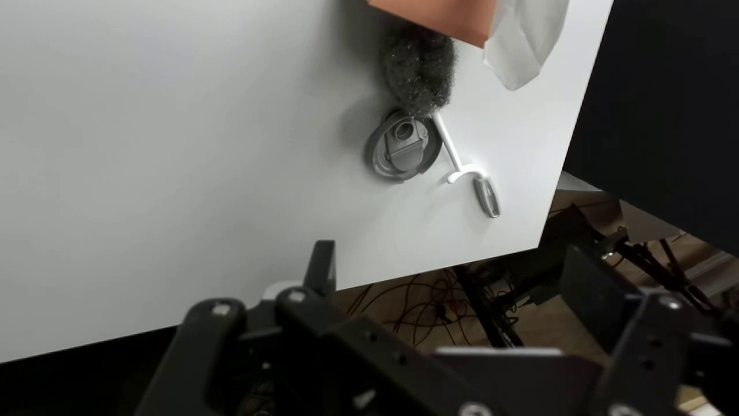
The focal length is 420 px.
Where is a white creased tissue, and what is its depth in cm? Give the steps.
Pixel: (527, 19)
Edges: (490, 30), (552, 48)
Size in the image = √((552 - 490)² + (48 - 30)²) = 65 px
True size ≈ 3.1 cm
Depth = focal length × true size / size in the image = 420 × 3.1 / 65 = 20.0 cm
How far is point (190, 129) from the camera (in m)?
0.414
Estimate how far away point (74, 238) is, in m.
0.462
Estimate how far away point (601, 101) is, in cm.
55.4
